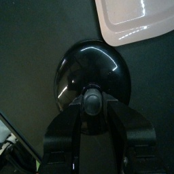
nearer item, point (45, 166) vs point (25, 52): Point (45, 166).
the pink board at (132, 20) camera depth: 14.0 centimetres.
estimated depth of the pot lid at (90, 76): 15.1 centimetres.
point (96, 30) z-depth: 15.2 centimetres.
point (14, 72) z distance from camera: 17.4 centimetres.
point (9, 60)–the pink board at (132, 20) distance: 19.2 centimetres.
Euclidean point (45, 166)–point (22, 47): 14.8 centimetres.
